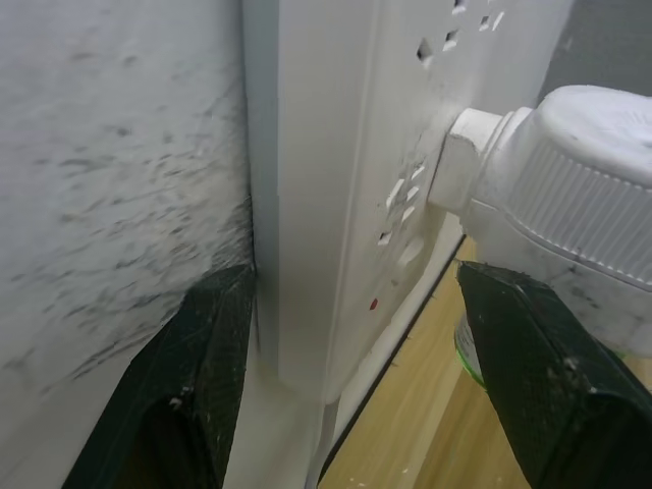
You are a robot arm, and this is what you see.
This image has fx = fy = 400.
Prompt: Between the spot at pixel column 545, row 340 and the spot at pixel column 440, row 164, which is at greater depth? Reply in plain English.
Response: The spot at pixel column 440, row 164 is the more distant one.

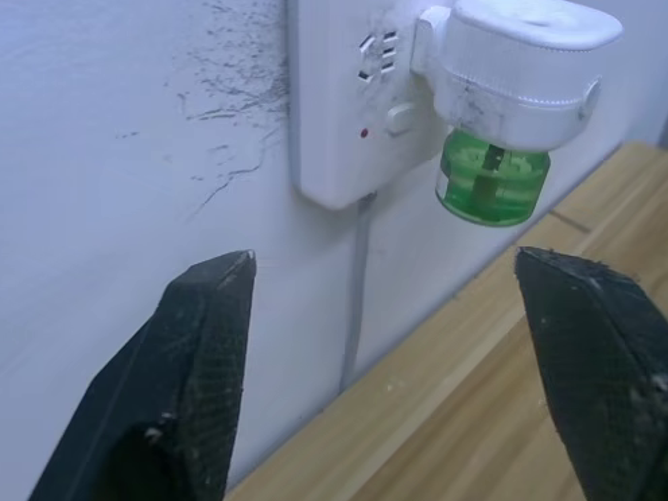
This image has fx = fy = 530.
Prompt: Between the spot at pixel column 442, row 89 and the spot at pixel column 560, row 361, which is at greater depth? Reply in plain English.
Response: The spot at pixel column 442, row 89 is the more distant one.

